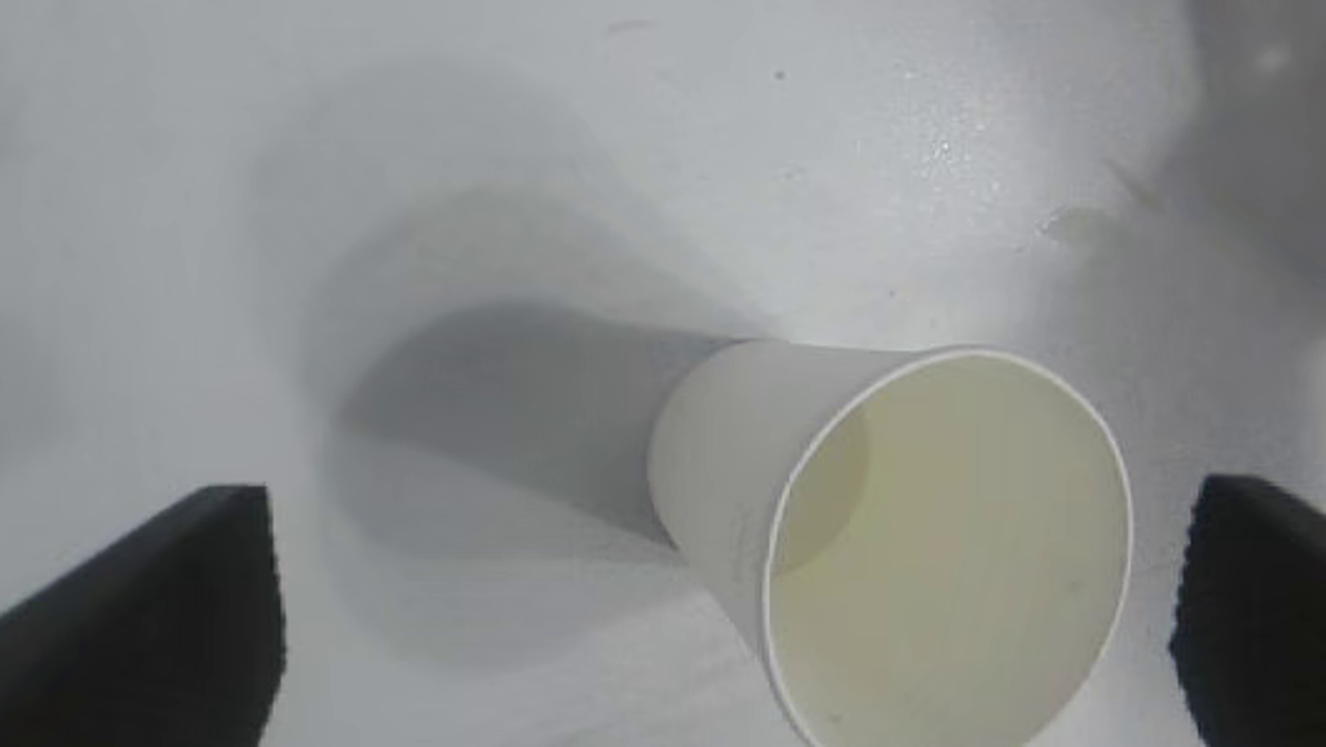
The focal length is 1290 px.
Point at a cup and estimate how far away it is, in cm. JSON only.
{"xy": [906, 520], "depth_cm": 26.5}
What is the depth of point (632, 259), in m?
0.257
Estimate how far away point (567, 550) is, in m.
0.256
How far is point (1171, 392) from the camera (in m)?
0.317
